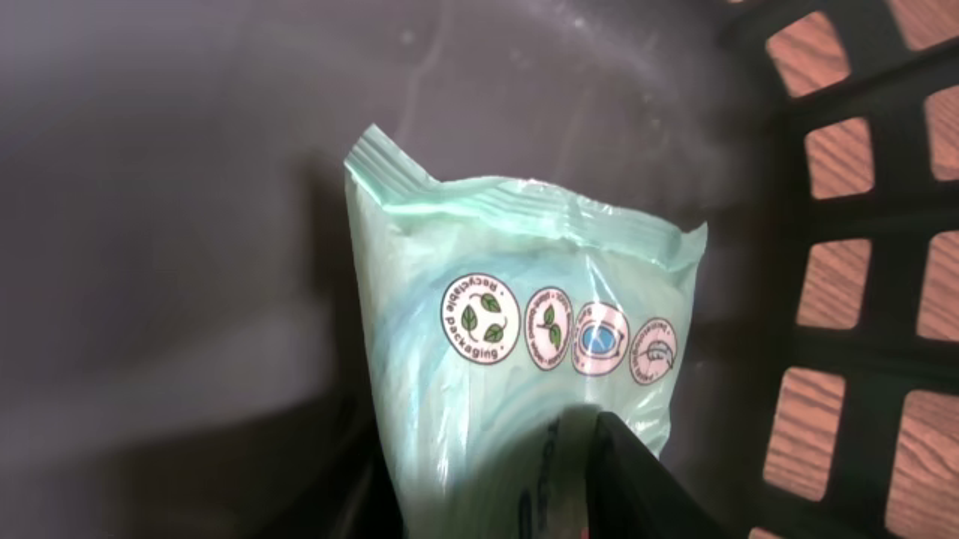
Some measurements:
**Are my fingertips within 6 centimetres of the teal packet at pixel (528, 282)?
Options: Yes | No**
Yes

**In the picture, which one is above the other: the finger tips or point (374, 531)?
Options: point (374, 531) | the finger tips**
the finger tips

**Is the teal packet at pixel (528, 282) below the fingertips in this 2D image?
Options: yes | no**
no

